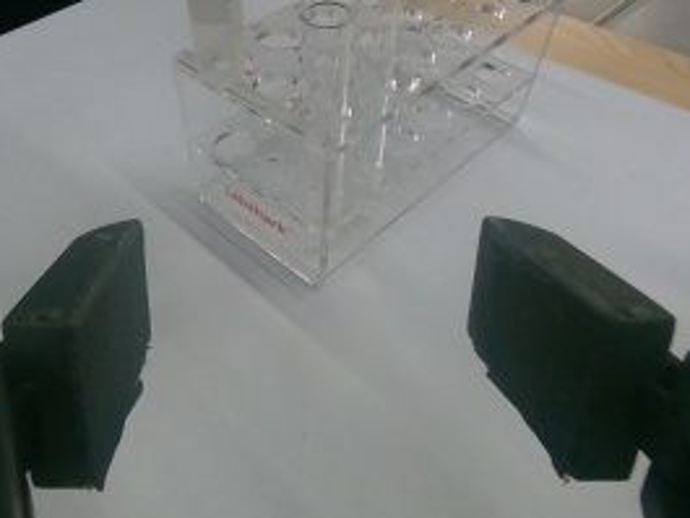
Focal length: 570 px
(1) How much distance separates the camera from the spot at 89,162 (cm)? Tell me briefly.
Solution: Depth: 27.3 centimeters.
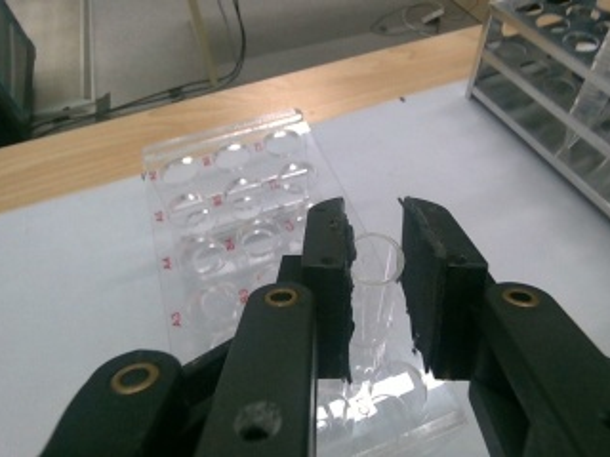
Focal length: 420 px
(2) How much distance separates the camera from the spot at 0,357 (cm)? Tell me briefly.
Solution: Depth: 21.7 centimeters.
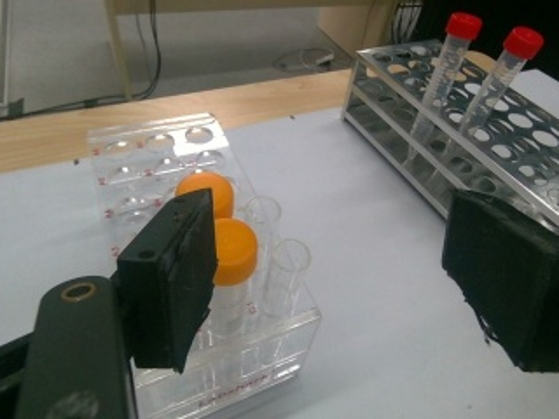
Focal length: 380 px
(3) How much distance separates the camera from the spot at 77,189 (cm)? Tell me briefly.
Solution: Depth: 29.2 centimeters.
